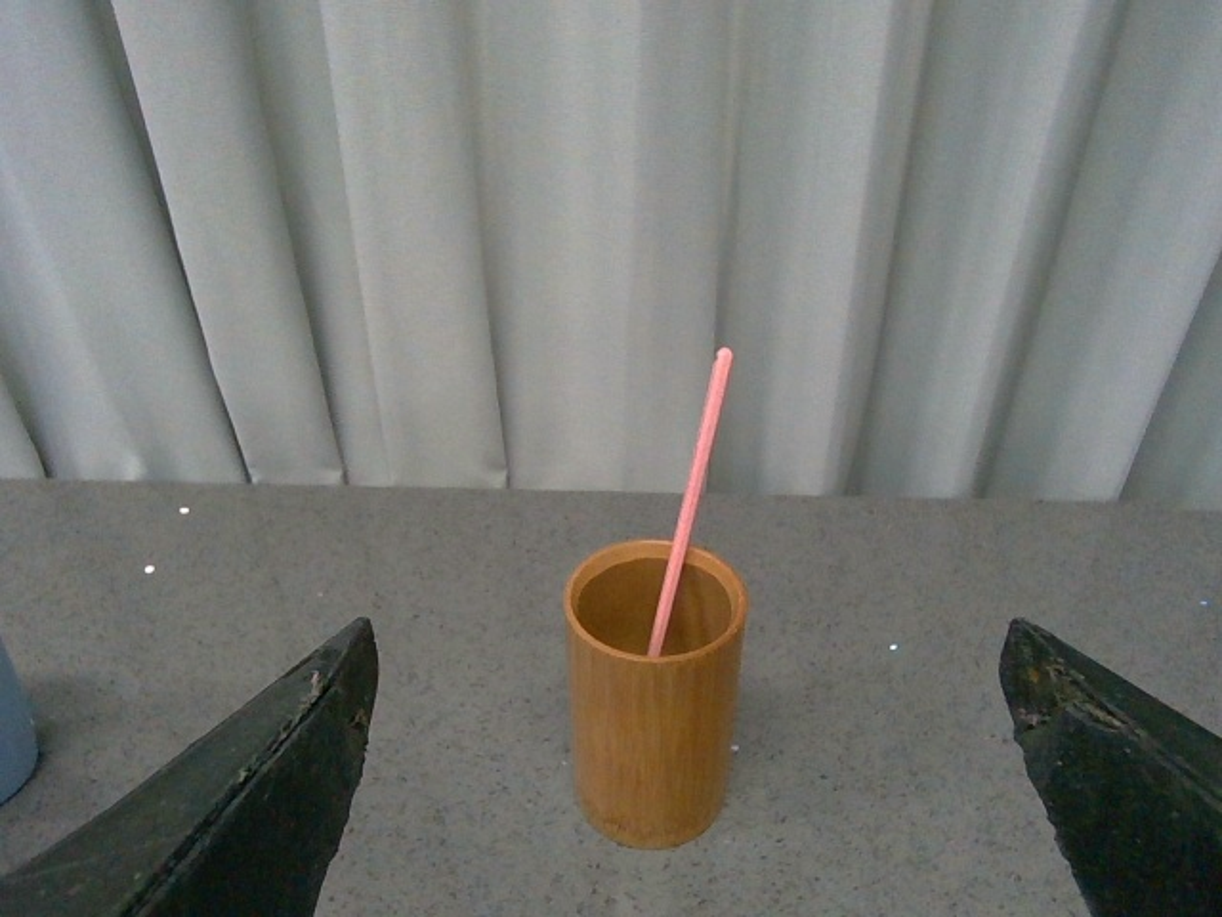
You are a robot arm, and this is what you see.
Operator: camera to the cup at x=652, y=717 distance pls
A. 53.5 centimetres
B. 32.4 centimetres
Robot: B.
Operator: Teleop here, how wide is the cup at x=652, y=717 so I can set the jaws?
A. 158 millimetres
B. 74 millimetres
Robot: B.
